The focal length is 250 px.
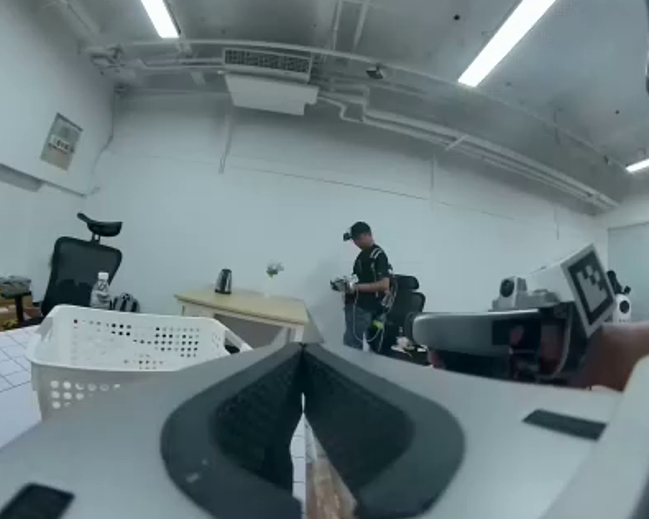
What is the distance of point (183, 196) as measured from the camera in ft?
8.451

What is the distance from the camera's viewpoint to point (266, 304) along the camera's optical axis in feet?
6.983

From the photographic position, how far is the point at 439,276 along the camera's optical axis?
3.036 metres

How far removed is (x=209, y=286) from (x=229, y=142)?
1744 mm

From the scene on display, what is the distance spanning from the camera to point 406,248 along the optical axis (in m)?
2.972

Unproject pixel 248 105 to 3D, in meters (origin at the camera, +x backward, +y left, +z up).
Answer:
(-2.501, 0.872, 1.819)

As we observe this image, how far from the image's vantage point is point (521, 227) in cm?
323.4

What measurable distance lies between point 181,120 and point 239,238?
1.773 metres

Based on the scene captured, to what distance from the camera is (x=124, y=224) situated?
2457mm

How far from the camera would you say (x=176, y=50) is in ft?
6.345

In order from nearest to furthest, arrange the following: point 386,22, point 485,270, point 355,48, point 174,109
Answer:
point 386,22 < point 355,48 < point 174,109 < point 485,270

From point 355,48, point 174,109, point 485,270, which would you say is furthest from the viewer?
point 485,270

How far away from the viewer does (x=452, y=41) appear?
193.3cm

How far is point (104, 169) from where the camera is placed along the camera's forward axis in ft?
7.850

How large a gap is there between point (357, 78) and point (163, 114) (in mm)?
2534

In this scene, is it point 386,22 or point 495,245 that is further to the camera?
point 495,245

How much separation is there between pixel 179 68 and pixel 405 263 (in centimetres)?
360.8

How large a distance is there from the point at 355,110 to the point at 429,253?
1.971 meters

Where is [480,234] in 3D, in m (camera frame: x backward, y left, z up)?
(-3.127, -2.121, 0.298)

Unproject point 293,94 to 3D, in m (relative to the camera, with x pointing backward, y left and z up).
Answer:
(-2.245, 0.298, 1.734)

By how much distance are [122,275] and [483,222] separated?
473.7 centimetres

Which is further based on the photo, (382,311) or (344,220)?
(344,220)

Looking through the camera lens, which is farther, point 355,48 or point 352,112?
point 352,112
